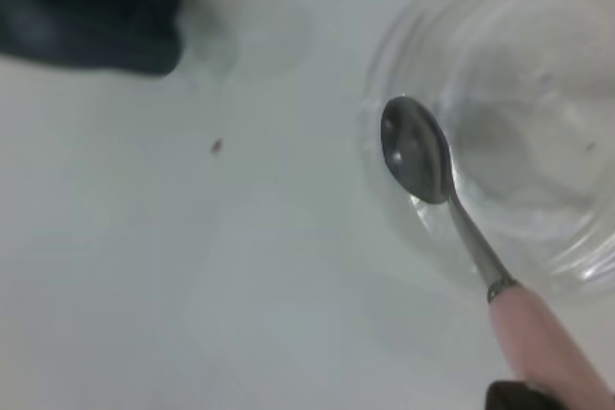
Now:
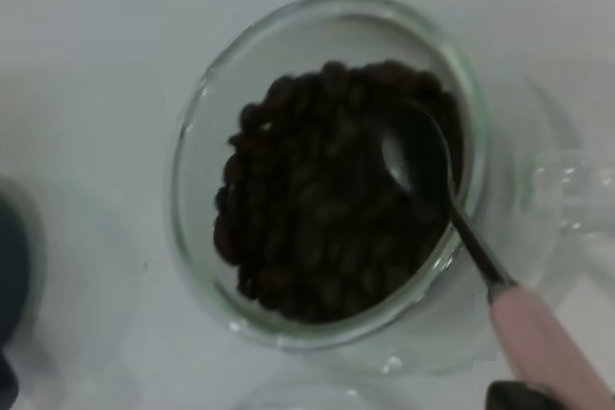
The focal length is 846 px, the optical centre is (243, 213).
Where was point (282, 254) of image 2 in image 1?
out of view
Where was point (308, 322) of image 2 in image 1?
out of view
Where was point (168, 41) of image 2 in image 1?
out of view
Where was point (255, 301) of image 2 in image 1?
out of view
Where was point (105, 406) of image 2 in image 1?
[278, 52]
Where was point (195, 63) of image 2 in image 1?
out of view
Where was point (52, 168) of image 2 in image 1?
out of view
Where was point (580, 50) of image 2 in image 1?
out of view
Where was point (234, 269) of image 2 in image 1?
out of view
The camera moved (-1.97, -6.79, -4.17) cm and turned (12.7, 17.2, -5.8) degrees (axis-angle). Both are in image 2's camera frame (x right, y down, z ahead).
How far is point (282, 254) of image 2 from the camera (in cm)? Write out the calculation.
Same point in image 1: out of view, so can't triangulate
Depth ~ 22.7 cm
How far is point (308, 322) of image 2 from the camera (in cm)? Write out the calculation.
Same point in image 1: out of view, so can't triangulate
Depth ~ 21.5 cm
